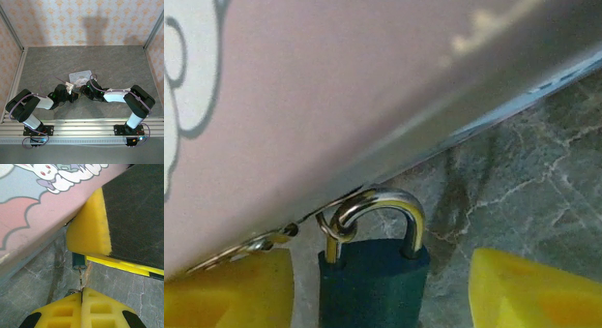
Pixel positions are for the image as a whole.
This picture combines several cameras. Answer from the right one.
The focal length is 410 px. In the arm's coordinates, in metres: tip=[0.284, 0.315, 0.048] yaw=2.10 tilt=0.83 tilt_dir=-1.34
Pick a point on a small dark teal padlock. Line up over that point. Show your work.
Small dark teal padlock: at (372, 292)
Spot straight below the gripper: (388, 263)
Error right in the image ~ -0.002 m
Error up in the image ~ -0.007 m
Image right, in the arm's axes = (cos(yaw), sin(yaw)) = (cos(2.10), sin(2.10)) = (-0.505, 0.863)
Image up, in the arm's axes = (-sin(yaw), cos(yaw)) = (-0.863, -0.505)
Move = error right * image right + error up * image up = -0.002 * (-0.505, 0.863) + (-0.007) * (-0.863, -0.505) = (0.007, 0.002) m
New position = tip + move = (0.284, 0.315) + (0.007, 0.002) = (0.291, 0.317) m
Distance to move = sqrt(0.007**2 + 0.002**2) = 0.007 m
Already lined up (within 0.02 m)? 0.007 < 0.02, so yes
